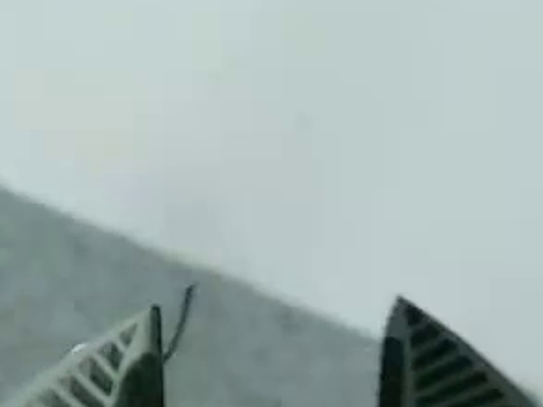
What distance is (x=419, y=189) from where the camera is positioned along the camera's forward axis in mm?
604

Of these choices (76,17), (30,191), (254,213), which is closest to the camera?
(76,17)

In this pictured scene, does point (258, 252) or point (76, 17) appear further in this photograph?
point (258, 252)

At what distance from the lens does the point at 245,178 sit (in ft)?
1.824

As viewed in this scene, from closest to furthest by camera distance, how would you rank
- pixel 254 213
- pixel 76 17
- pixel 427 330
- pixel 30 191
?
pixel 427 330
pixel 76 17
pixel 30 191
pixel 254 213

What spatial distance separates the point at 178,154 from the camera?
0.530m

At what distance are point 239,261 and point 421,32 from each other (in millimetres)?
203

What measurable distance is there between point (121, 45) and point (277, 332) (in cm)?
23.3

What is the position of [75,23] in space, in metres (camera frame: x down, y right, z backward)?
(-0.101, -0.110, -0.462)

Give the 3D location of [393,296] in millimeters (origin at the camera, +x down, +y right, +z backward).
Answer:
(74, 96, -662)

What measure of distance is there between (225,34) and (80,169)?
4.86 inches

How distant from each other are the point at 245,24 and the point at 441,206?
219 millimetres

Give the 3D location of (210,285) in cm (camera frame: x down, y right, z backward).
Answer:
(5.8, -4.3, -58.2)

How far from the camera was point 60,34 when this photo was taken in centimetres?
46.3

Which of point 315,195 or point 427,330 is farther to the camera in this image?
point 315,195

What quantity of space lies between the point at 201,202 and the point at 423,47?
176 mm

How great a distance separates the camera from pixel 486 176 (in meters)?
0.614

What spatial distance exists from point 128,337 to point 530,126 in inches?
21.06

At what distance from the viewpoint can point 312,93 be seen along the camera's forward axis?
531mm

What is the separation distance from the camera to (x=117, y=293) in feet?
1.639

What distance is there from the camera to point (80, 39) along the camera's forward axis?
1.537 ft

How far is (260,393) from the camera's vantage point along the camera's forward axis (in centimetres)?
51.5
